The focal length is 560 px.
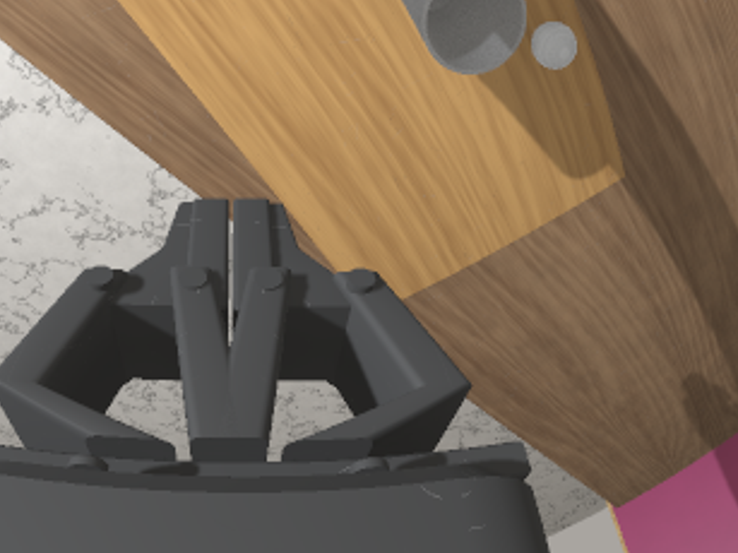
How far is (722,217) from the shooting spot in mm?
657

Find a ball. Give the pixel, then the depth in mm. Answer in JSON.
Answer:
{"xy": [554, 44], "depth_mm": 413}

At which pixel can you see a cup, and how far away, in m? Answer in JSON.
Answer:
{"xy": [462, 10], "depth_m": 0.388}

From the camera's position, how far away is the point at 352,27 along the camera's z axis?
16.10 inches

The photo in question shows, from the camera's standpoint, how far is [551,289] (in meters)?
0.667

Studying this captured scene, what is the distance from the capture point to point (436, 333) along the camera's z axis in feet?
2.220

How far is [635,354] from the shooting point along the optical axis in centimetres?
81.9

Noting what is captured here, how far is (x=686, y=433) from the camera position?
111.7 centimetres

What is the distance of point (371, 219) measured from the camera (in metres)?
0.542
